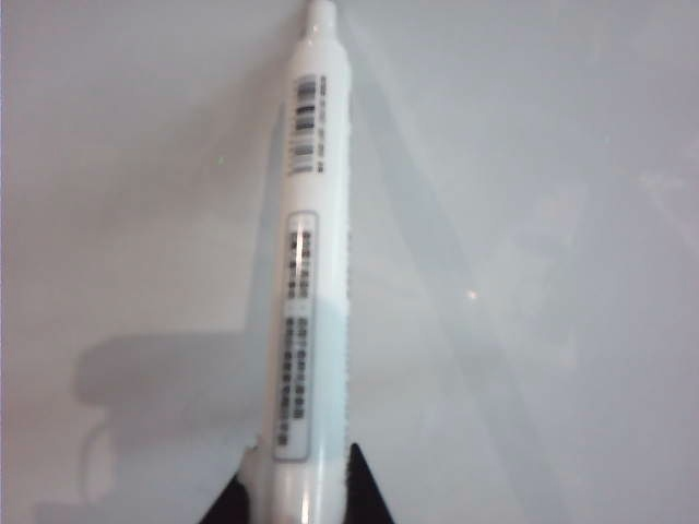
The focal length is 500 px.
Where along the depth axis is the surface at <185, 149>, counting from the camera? 9.6 inches.
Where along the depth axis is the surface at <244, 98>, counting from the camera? 9.5 inches.
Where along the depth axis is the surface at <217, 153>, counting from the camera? 9.6 inches.
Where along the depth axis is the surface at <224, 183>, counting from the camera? 9.6 inches.
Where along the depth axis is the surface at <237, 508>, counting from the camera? 3.1 inches.
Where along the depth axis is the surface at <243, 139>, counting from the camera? 9.5 inches.
